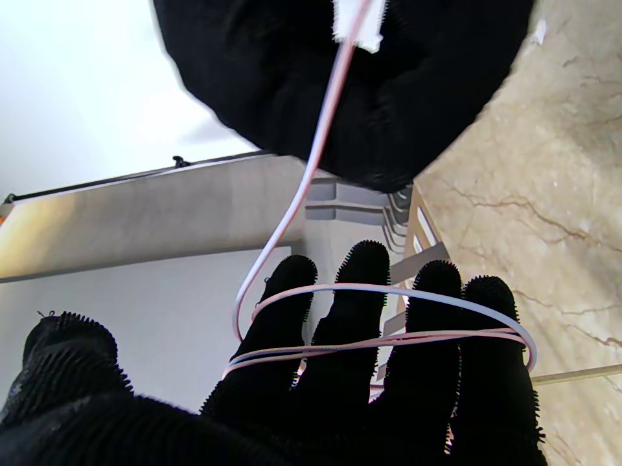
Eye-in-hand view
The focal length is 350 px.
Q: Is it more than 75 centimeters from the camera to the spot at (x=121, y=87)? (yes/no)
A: yes
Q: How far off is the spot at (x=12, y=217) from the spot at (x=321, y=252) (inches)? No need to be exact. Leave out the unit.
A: 36
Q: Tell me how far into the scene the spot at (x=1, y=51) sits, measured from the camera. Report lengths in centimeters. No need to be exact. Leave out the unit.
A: 139
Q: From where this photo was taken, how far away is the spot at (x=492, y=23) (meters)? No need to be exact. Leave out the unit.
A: 0.07
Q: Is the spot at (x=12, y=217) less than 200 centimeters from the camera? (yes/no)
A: yes
